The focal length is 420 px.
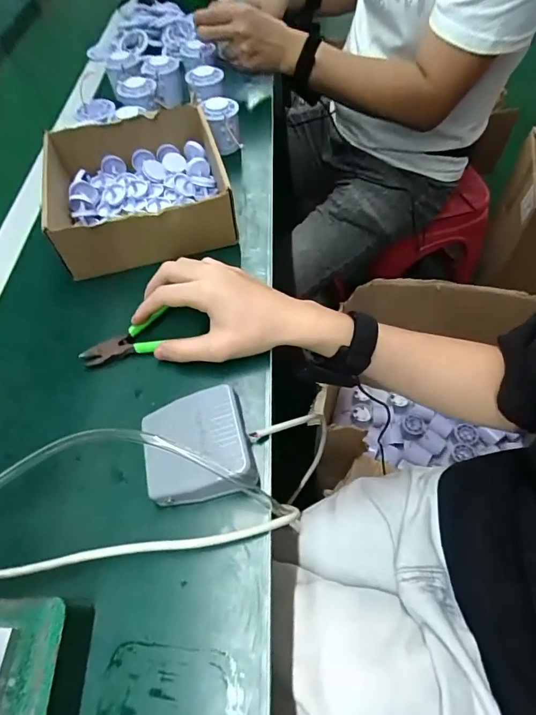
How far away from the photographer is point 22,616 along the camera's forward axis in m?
0.26

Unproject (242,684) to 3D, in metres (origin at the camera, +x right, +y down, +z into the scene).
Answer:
(-0.017, 0.208, 0.269)

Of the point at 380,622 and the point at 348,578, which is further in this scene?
the point at 348,578

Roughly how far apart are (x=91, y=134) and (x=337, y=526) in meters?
0.55

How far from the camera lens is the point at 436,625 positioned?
388mm

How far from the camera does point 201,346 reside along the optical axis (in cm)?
38.3

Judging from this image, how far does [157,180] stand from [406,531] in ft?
1.69

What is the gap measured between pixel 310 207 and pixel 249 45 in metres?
0.50

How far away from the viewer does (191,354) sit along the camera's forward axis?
38.4 centimetres

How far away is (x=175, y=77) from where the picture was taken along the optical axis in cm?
63.8

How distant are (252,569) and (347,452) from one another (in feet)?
1.57

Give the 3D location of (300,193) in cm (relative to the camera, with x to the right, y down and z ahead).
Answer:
(8.4, -41.6, 107.2)

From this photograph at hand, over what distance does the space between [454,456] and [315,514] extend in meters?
0.67

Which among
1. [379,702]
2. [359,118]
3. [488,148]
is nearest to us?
[379,702]

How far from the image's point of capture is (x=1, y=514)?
32.9 centimetres

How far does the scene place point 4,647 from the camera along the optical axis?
247 mm

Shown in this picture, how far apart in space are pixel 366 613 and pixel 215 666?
201 millimetres

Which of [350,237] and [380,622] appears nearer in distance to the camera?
[380,622]

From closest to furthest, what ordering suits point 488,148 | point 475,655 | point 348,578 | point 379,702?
1. point 379,702
2. point 475,655
3. point 348,578
4. point 488,148

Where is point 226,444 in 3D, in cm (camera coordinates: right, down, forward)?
(-3.1, 6.6, 32.0)

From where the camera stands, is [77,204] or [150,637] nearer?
[150,637]

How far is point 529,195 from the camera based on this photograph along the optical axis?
3.258 ft

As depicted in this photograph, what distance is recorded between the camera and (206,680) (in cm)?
27.2
